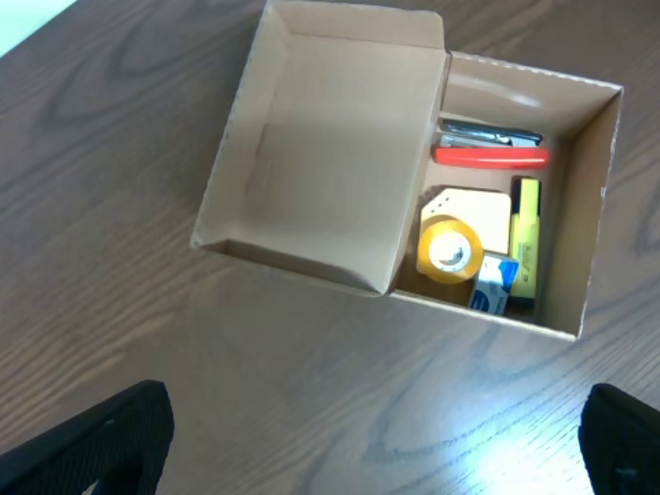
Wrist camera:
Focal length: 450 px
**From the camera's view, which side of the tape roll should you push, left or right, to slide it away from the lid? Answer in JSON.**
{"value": "left"}

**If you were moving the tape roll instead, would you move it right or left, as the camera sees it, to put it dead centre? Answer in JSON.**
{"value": "left"}

